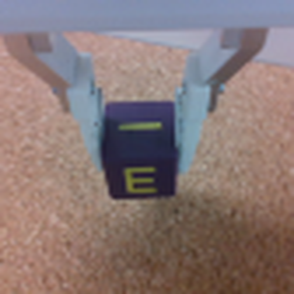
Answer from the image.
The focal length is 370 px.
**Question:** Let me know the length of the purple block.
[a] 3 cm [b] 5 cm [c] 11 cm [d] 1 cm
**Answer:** b

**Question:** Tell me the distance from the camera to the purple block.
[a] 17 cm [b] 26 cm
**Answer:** a

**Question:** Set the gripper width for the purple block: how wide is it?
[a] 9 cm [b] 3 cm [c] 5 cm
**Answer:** b

